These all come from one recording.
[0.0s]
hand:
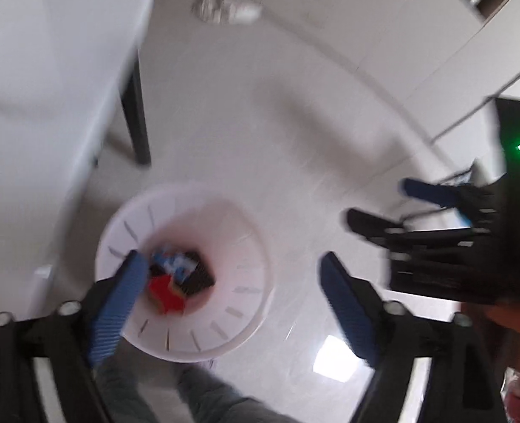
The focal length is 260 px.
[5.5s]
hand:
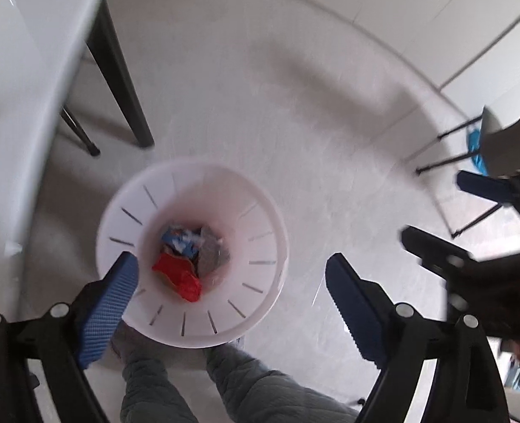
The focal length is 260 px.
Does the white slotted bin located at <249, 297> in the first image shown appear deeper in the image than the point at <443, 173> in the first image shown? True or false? False.
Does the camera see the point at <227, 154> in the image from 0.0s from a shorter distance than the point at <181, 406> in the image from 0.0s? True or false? False.
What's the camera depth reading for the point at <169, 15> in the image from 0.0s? Estimated at 111.4 centimetres.
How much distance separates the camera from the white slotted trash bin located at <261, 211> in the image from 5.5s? About 36.0 centimetres.
